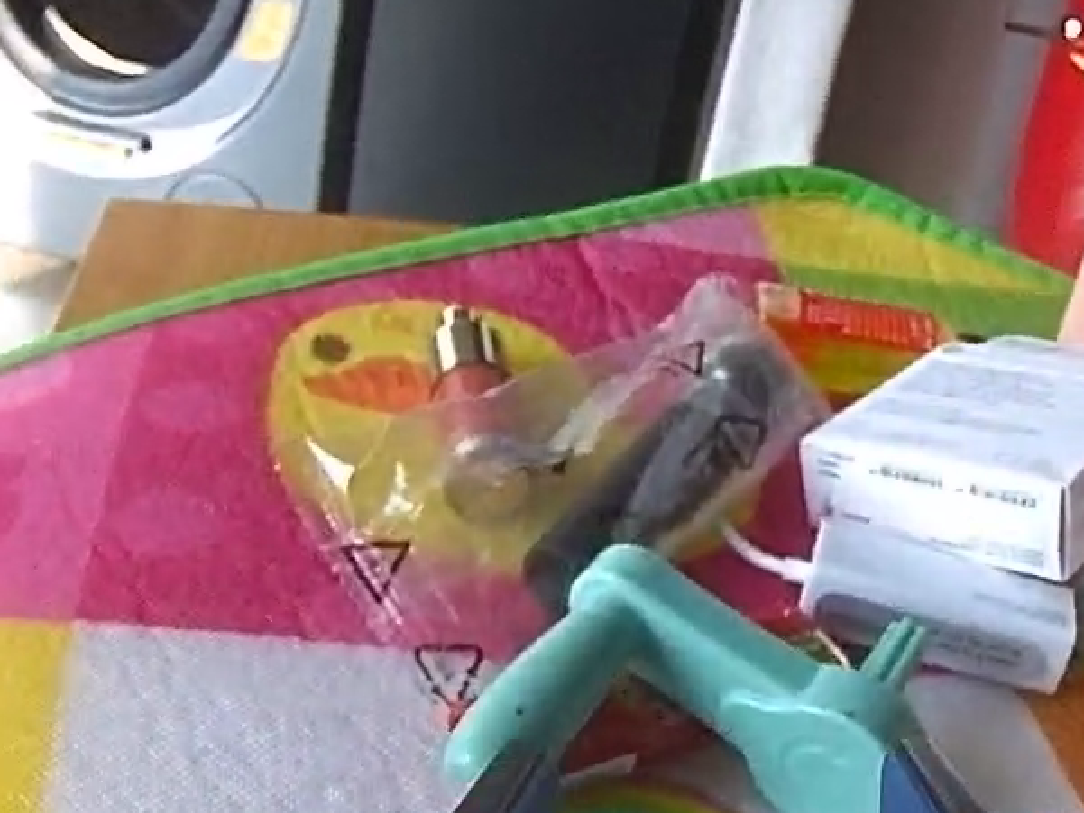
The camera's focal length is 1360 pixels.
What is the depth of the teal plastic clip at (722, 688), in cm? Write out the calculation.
Real span ≈ 6.8 cm
Edge pixels: (515, 659), (909, 715)
Span in pixels = √((909 − 515)² + (715 − 659)²) = 398 px
Depth = focal length × real span / span in pixels = 1360 × 6.8 / 398 = 23.2 cm
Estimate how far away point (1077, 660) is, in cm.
30.4
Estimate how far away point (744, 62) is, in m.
1.248
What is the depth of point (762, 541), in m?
0.320
